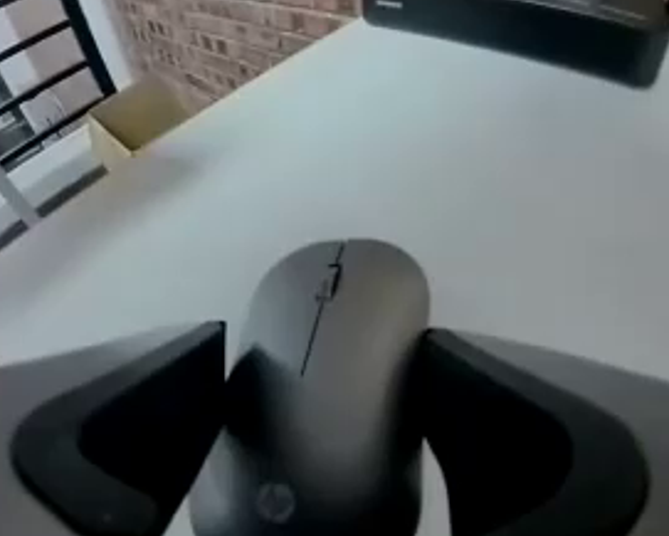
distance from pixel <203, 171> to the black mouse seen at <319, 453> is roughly 155 mm
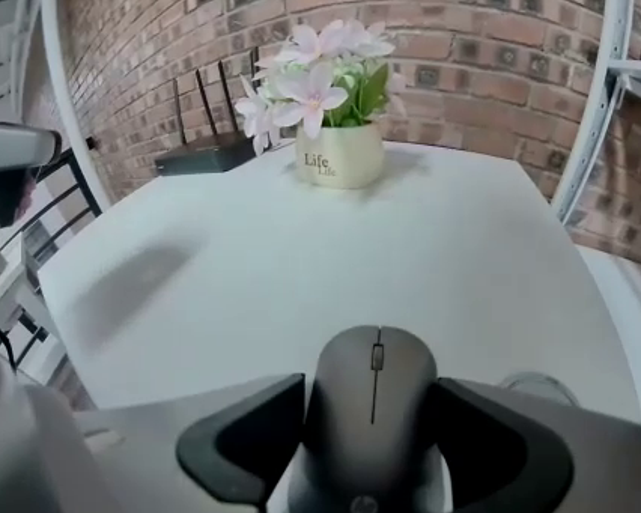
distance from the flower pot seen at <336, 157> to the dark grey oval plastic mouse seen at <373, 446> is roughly 282 mm
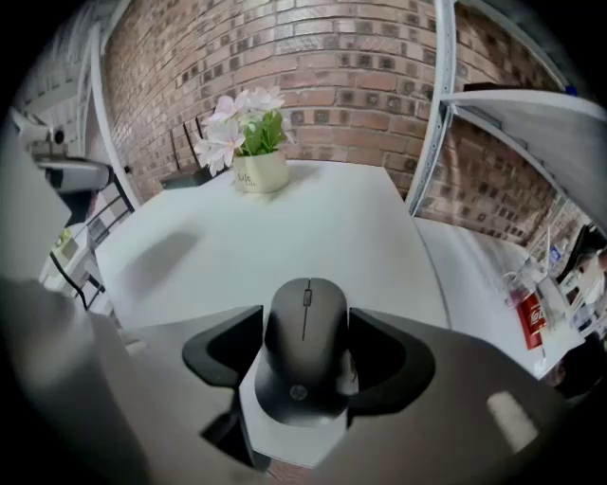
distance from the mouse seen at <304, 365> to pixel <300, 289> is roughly 52 mm
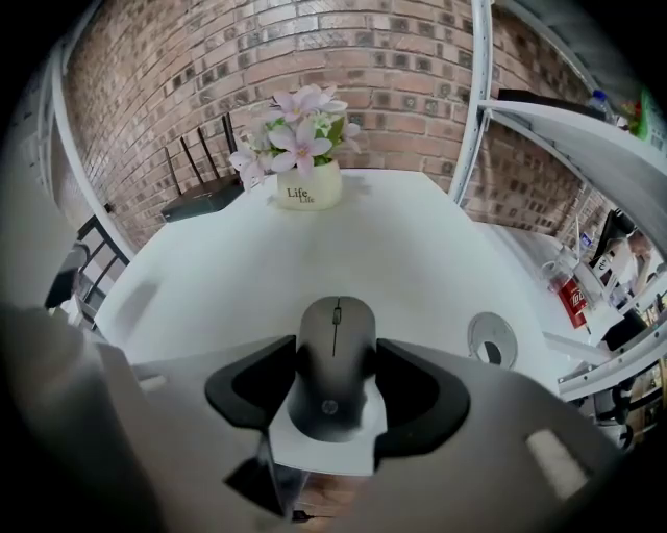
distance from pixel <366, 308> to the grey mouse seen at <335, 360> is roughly 44 mm
